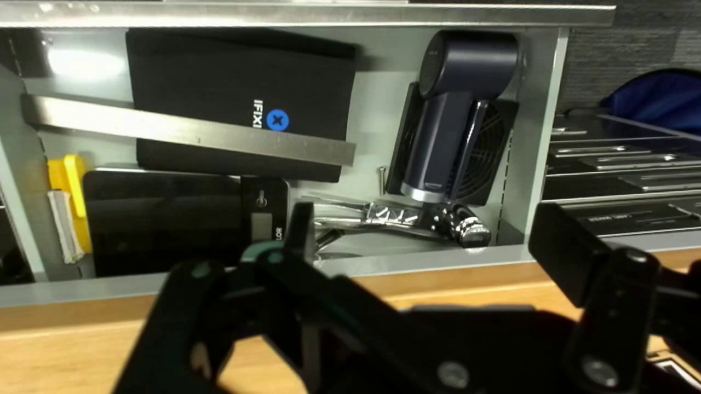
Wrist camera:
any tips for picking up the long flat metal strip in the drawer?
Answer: grip it firmly across its narrow width and lift it slowly, watching out for the edges.
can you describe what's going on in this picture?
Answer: an open grey metal drawer holds a black case with a blue logo, a long flat metal strip, a dark handheld device, something yellow and a few other dark or shiny items. black gripper fingers reach in from the bottom of the view, above a pale wooden surface. off to the right there are more dark cases and something blue.
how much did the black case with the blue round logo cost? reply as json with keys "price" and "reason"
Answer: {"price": null, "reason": "can't tell the price from the photo"}
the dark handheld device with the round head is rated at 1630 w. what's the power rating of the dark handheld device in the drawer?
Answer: 1630 w
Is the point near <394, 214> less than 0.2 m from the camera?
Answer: no
